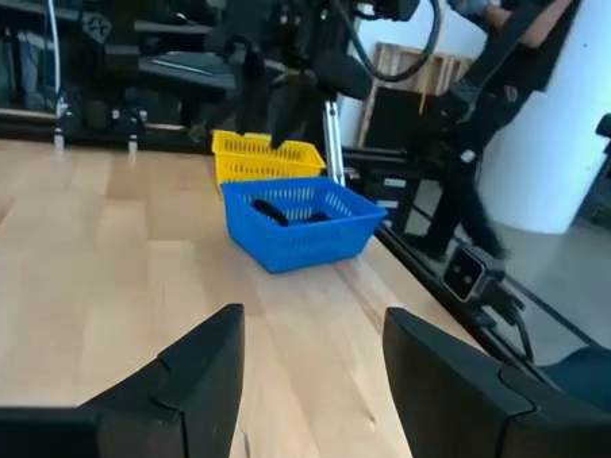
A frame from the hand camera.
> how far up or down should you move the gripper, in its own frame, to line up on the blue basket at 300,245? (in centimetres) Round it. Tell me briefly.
Shift 9 cm down.
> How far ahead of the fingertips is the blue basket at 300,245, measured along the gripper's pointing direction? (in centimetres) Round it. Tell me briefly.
About 31 cm.
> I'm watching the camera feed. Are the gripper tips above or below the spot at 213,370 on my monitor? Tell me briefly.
In the image, the gripper tips are above the spot at 213,370.
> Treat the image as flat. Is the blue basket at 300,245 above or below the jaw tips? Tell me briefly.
In the image, the blue basket at 300,245 is above the jaw tips.
